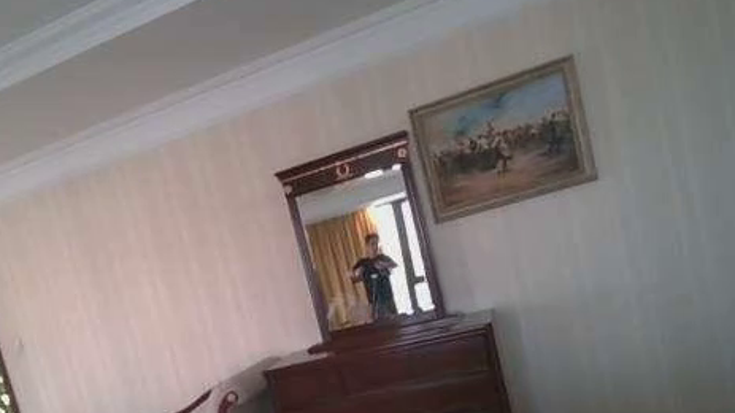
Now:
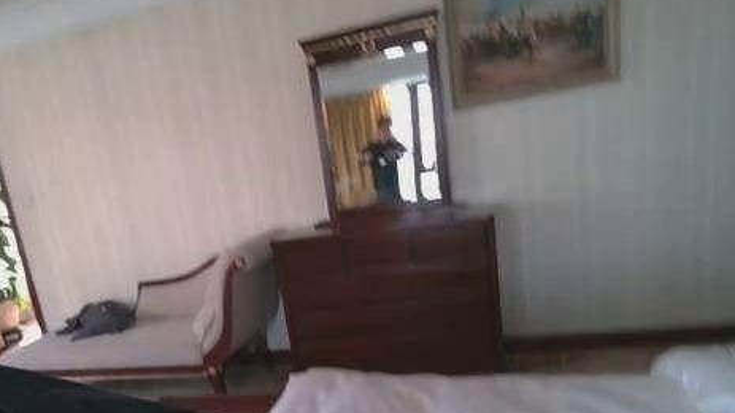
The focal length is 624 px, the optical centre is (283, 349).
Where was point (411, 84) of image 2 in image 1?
[394, 202]
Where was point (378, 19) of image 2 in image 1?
[349, 146]
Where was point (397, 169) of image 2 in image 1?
[390, 282]
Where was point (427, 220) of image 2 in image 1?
[424, 332]
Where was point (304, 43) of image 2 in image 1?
[279, 174]
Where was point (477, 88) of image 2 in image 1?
[456, 200]
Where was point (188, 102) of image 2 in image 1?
[171, 240]
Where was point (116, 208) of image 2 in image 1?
[107, 349]
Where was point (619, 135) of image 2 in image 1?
[607, 232]
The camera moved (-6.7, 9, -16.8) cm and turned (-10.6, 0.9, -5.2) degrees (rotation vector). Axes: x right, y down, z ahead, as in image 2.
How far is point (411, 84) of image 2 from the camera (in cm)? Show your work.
Same point in image 1: (394, 202)
Lens distortion: small
Without the rotation = (394, 202) rotated by (10.6, -0.9, 5.2) degrees = (410, 85)
Disparity in x = 410 - 411 = -1 px, too small to triangulate
Depth by eye ≈ 328.7 cm
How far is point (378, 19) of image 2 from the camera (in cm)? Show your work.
Same point in image 1: (349, 146)
Lens distortion: small
Without the rotation = (349, 146) rotated by (10.6, -0.9, 5.2) degrees = (369, 16)
Disparity in x = 369 - 378 = -9 px, too small to triangulate
Depth by eye ≈ 326.9 cm
